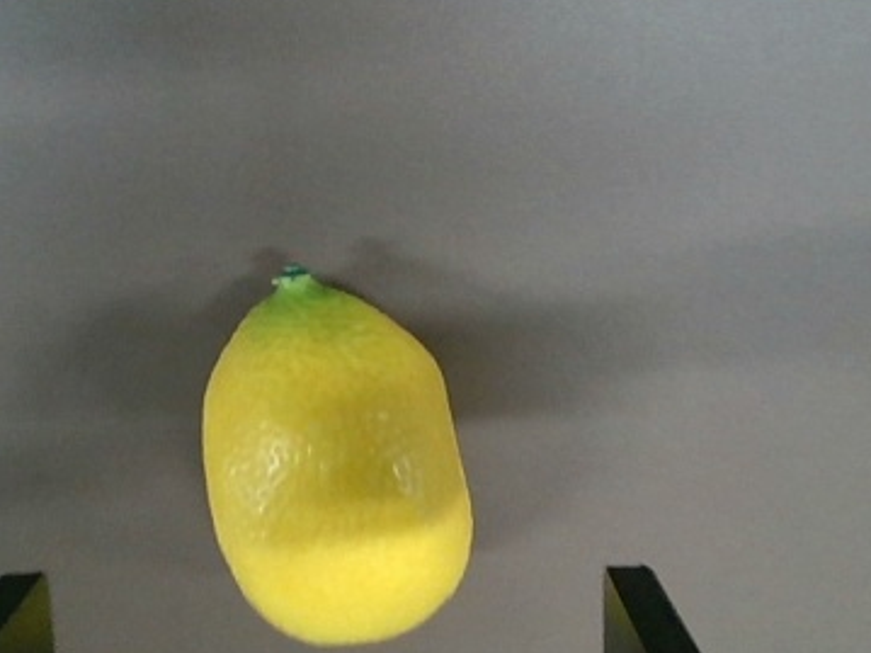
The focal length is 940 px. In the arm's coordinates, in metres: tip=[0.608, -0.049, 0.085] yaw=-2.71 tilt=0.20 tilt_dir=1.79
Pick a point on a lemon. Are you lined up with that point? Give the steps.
Lemon: at (336, 467)
Spot straight below the gripper: (344, 477)
Offset right in the picture ≈ -0.001 m
Offset up in the picture ≈ 0.002 m
Picture right, in the arm's axes = (cos(yaw), sin(yaw)) = (cos(-2.71), sin(-2.71)) = (-0.908, -0.418)
Picture up, in the arm's axes = (-sin(yaw), cos(yaw)) = (0.418, -0.908)
Move = offset right × picture right + offset up × picture up = -0.001 × (-0.908, -0.418) + 0.002 × (0.418, -0.908) = (0.002, -0.001) m
Target = tip + move = (0.608, -0.049) + (0.002, -0.001) = (0.610, -0.050) m
Distance to move = √(0.002² + (-0.001)²) = 0.002 m
Lined up (within 0.02 m)? 0.002 < 0.02, so yes
